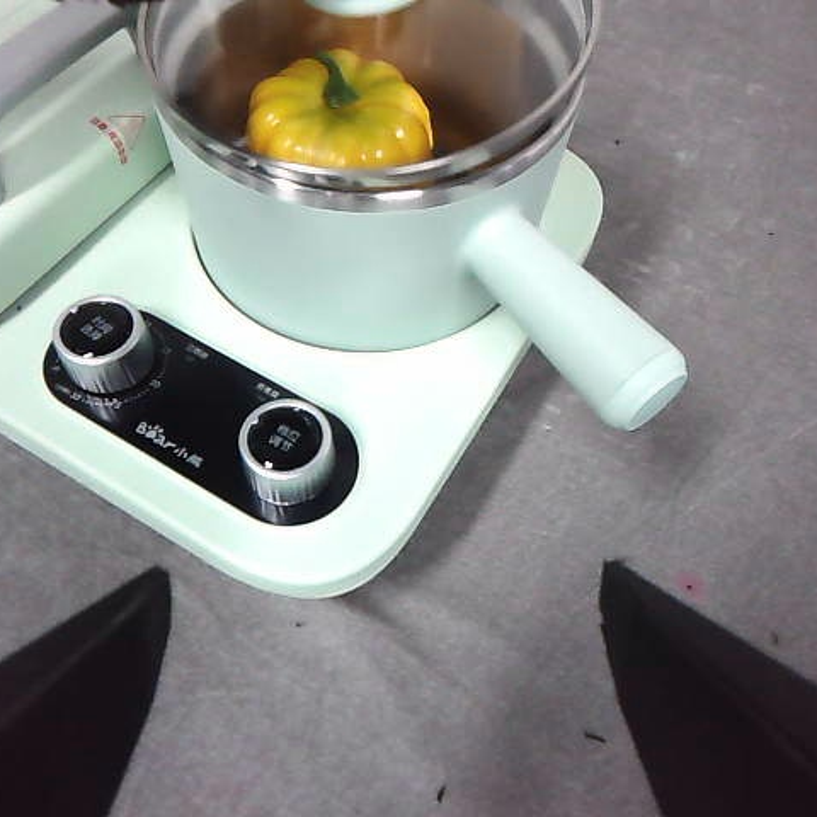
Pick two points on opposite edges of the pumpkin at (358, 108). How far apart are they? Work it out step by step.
Physical span ≈ 7.4 cm
Edge pixels: (249, 108), (426, 108)
Span in pixels = 426 - 249 = 177 px
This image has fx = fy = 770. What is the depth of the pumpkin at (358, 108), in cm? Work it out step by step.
Distance from the camera = focal length * physical span / span in pixels = 770 * 7.4 / 177 = 32.2 cm
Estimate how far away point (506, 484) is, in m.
0.347
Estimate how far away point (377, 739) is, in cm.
28.9
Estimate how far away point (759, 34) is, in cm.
52.7
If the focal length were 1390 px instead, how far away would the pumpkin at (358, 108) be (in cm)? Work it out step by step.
Distance from the camera = focal length * physical span / span in pixels = 1390 * 7.4 / 177 = 58.1 cm
